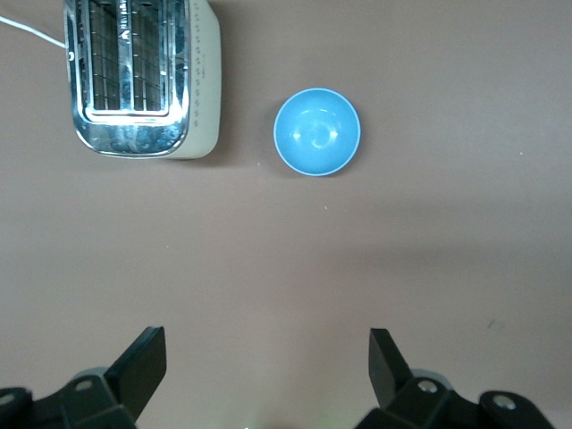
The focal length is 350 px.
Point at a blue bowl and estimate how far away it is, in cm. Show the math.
Position in the image: (316, 132)
Opposite edges: (273, 131), (361, 131)
Span in the image = 361 - 273 = 88 px
Real span ≈ 14.0 cm
Depth = focal length * real span / span in the image = 350 * 14.0 / 88 = 55.7 cm
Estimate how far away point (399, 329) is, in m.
0.65
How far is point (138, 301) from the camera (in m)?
0.67
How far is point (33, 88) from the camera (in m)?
0.61
